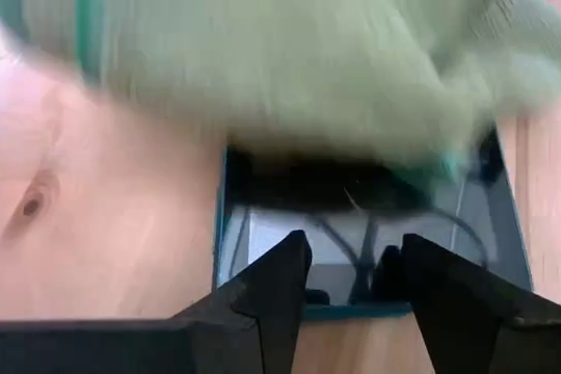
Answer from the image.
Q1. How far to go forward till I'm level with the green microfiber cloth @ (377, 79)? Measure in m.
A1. 0.012 metres forward.

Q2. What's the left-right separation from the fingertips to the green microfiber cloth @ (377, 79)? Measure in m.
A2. 0.006 metres to the right.

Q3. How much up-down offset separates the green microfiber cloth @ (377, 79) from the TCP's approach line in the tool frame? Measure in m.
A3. 0.052 metres up relative to the gripper axis.

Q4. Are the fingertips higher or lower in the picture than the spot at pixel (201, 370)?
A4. In the picture, the fingertips appear higher than the spot at pixel (201, 370).

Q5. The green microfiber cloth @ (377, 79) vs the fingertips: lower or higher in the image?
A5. In the image, the green microfiber cloth @ (377, 79) appears higher than the fingertips.

